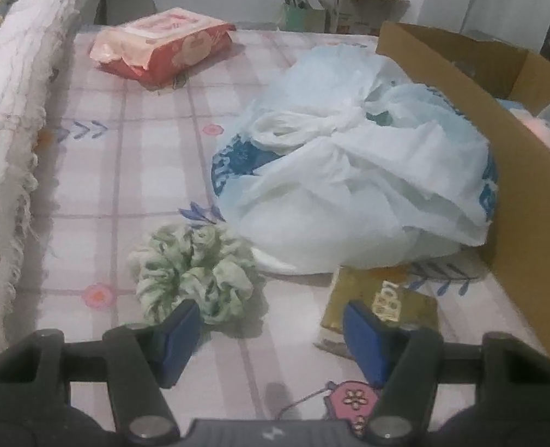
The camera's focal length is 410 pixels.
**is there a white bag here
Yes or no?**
Yes

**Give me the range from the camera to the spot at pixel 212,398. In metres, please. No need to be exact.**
Around 0.22 metres.

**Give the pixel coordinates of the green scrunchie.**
194,270

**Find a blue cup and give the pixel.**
I don't see the blue cup anywhere in the frame.

